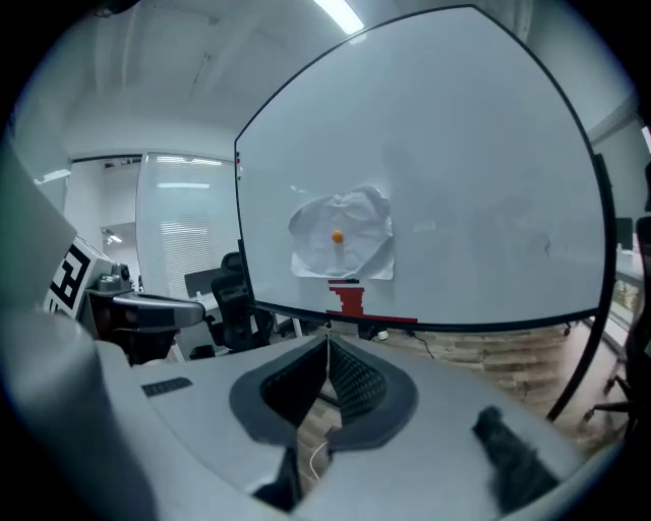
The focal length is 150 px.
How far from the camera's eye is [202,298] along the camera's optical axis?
135.5cm

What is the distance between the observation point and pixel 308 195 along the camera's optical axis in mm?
415

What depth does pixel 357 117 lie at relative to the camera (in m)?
0.291

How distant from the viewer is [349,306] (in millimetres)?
391

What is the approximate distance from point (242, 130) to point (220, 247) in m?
1.396

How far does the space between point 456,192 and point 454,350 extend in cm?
152.1

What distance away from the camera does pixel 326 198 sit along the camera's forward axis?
38.2cm

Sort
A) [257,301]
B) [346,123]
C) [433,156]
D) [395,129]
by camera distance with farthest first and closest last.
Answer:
1. [257,301]
2. [346,123]
3. [395,129]
4. [433,156]

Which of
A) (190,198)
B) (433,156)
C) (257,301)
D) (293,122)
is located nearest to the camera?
(433,156)

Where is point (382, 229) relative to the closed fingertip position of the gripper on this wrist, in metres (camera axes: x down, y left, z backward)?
(-0.117, -0.124, -0.202)

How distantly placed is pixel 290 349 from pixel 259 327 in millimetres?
1345

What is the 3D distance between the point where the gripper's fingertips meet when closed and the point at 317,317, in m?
0.377

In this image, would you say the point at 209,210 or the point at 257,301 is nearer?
the point at 257,301

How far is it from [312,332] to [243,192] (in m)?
1.828

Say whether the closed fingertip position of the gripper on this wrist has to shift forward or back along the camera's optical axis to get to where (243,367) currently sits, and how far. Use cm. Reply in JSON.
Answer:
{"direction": "back", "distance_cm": 5.3}

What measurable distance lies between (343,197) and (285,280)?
0.343m

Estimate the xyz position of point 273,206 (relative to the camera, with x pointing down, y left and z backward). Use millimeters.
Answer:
(-192, 193, -516)

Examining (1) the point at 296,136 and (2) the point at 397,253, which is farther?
(1) the point at 296,136

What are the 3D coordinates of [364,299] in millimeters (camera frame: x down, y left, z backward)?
(98, -91, -362)

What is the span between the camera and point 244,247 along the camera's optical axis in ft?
2.275

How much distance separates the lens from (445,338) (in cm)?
120.9

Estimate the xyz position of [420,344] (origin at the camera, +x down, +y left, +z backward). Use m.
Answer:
(0.827, -0.910, -1.251)

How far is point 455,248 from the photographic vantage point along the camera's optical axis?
0.769ft

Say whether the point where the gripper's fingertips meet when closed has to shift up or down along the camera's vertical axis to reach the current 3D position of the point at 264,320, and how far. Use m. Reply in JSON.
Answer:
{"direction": "down", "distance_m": 0.483}

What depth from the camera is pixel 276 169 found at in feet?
1.583

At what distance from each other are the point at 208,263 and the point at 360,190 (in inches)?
71.96

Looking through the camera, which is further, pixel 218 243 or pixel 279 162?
pixel 218 243
